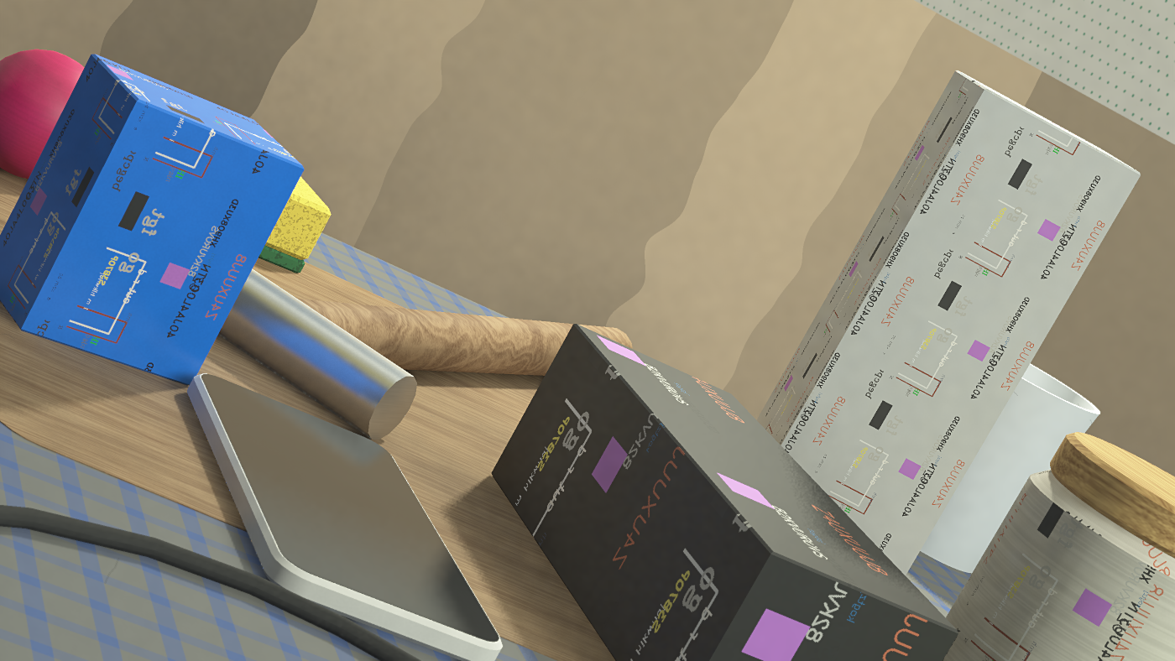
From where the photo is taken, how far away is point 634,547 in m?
0.824

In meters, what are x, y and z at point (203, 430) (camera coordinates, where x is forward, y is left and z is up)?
(0.807, 0.122, -0.032)

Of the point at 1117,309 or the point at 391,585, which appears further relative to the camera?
the point at 1117,309

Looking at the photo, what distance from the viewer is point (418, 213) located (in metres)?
1.465

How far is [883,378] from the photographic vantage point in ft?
3.308

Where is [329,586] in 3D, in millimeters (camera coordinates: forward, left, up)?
(709, 72, -72)

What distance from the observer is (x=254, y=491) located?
75.0 centimetres

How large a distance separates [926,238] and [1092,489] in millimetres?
197

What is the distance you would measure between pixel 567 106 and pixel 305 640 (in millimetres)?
817

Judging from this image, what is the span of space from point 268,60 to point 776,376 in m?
0.378

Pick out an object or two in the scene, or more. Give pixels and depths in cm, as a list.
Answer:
- box [942, 309]: 100.3 cm

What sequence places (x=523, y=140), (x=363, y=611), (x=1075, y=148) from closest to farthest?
(x=363, y=611) → (x=1075, y=148) → (x=523, y=140)

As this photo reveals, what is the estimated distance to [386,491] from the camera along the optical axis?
82.2 centimetres

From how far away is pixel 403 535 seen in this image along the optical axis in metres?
0.785

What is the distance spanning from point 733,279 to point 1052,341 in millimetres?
225

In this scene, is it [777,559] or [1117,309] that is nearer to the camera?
[777,559]

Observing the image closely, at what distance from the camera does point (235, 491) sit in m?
0.757

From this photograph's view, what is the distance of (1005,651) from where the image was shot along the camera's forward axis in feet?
2.717
